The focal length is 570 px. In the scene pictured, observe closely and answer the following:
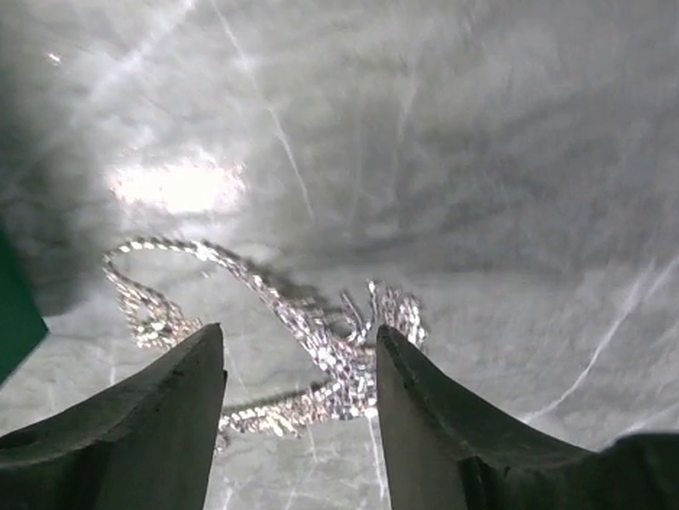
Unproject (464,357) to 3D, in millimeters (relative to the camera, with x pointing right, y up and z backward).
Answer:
(41, -34, -189)

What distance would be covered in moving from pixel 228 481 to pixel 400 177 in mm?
139

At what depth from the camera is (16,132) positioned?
15.8cm

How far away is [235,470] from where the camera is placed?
216mm

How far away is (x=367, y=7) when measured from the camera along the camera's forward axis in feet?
0.465

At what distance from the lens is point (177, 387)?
0.329 ft

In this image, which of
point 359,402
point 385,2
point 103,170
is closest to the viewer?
point 385,2

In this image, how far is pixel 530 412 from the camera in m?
0.199

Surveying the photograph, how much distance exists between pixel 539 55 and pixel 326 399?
126 mm

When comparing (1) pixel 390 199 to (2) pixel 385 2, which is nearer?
(2) pixel 385 2

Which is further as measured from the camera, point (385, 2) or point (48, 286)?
point (48, 286)

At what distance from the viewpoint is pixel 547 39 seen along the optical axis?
0.144 meters

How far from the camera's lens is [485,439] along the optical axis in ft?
0.252

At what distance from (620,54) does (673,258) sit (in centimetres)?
6.4

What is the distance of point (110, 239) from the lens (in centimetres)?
17.3

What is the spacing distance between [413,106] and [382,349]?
2.56 inches

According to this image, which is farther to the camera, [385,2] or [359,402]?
[359,402]

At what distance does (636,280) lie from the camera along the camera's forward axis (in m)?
0.174

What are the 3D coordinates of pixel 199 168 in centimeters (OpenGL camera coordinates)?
(-4.0, 2.5, -16.2)

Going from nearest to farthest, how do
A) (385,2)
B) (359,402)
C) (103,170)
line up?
(385,2)
(103,170)
(359,402)

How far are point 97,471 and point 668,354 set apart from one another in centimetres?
18.1

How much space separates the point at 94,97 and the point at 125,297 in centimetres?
6.4

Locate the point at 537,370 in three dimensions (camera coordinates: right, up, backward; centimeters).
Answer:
(6.6, -3.8, -19.0)
